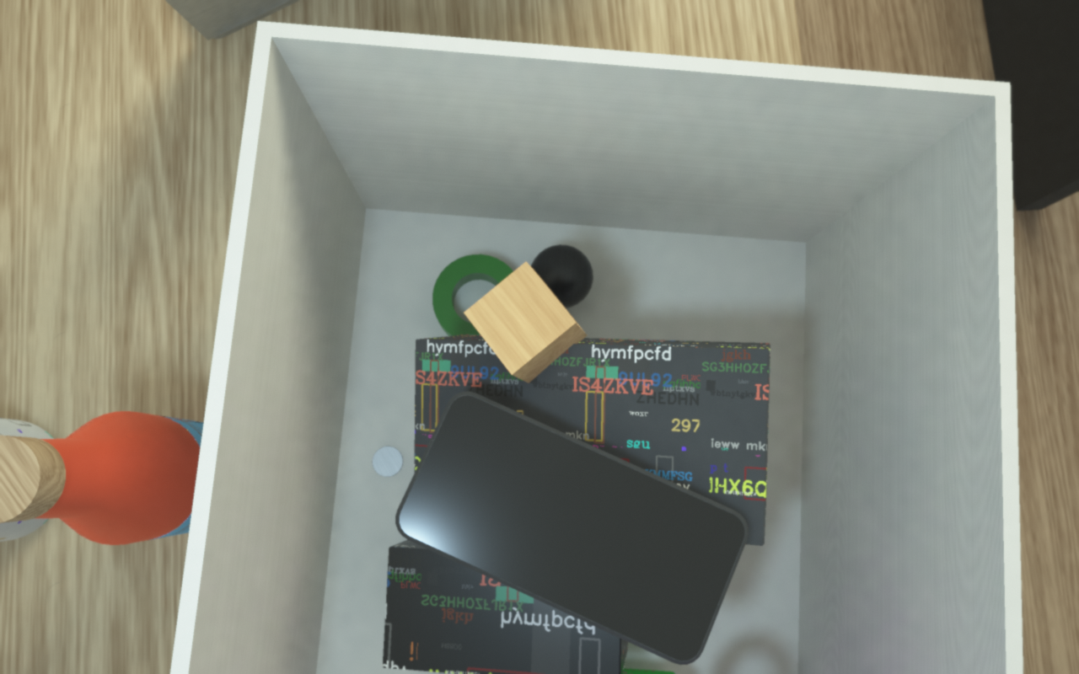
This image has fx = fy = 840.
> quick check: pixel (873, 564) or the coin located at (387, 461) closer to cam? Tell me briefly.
Pixel (873, 564), by the look of it.
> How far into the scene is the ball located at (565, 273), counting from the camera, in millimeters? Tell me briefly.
The camera is 499 mm from the ball located at (565, 273).
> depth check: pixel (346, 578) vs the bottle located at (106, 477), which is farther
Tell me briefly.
That's pixel (346, 578).
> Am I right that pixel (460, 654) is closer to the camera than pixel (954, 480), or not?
No.
